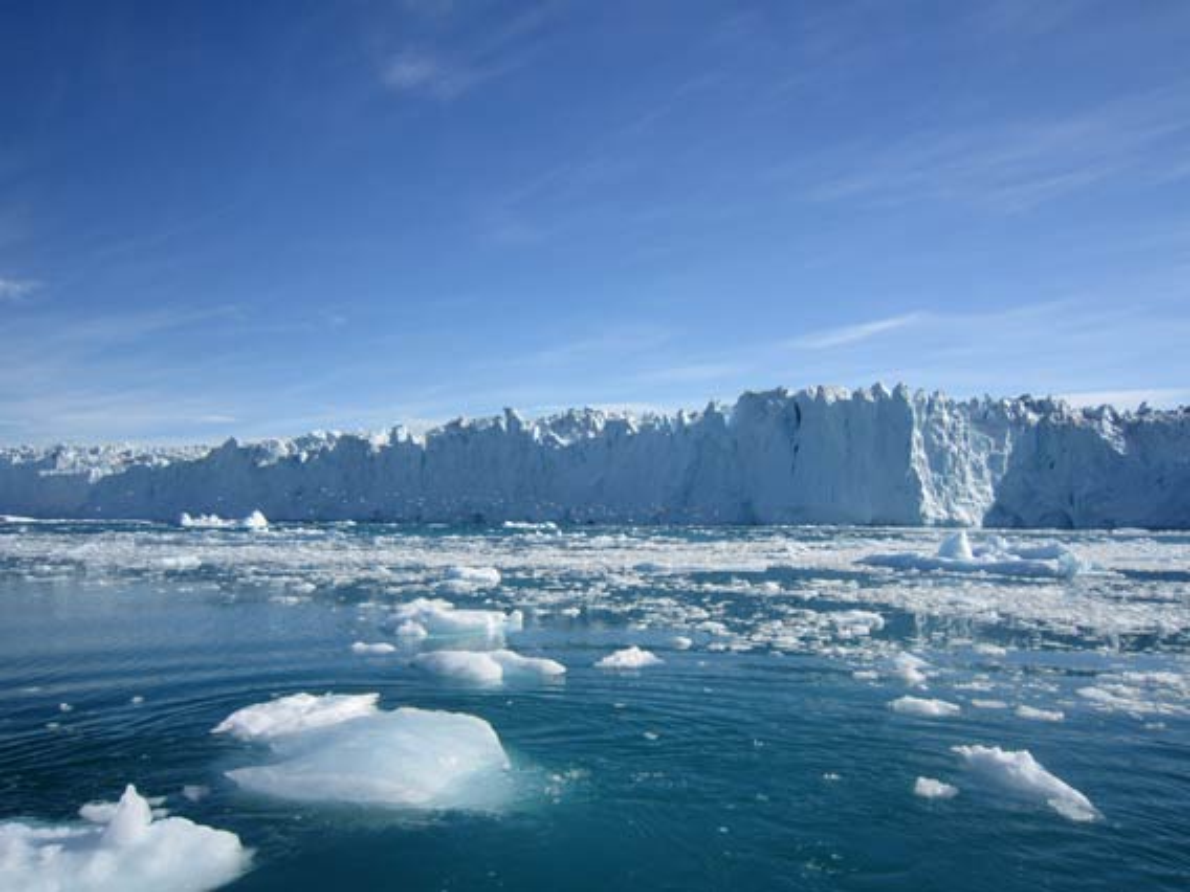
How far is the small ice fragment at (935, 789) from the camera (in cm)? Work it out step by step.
Edge pixels: (913, 785), (958, 793)
True size: about 29.6 cm
Apparent size = sqrt((958 - 913)^2 + (793 - 785)^2) = 46 px
Focal length: about 850 px
Depth = focal length * true size / apparent size = 850 * 29.6 / 46 = 547.0 cm
